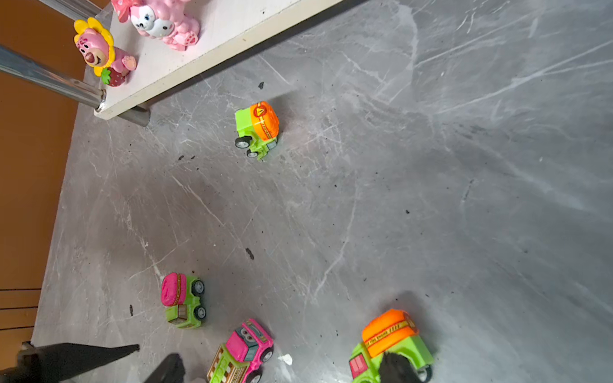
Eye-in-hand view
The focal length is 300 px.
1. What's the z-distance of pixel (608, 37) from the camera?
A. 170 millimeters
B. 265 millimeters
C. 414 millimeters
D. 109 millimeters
A. 170 millimeters
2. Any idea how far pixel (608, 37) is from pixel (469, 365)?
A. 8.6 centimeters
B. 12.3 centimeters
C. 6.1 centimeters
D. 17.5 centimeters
D. 17.5 centimeters
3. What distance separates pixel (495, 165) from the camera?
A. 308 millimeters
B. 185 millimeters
B. 185 millimeters
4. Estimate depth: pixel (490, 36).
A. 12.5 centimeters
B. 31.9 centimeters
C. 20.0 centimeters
C. 20.0 centimeters
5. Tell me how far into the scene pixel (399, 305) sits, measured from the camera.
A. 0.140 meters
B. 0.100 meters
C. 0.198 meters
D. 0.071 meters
C. 0.198 meters
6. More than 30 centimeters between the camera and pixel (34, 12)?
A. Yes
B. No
A. Yes
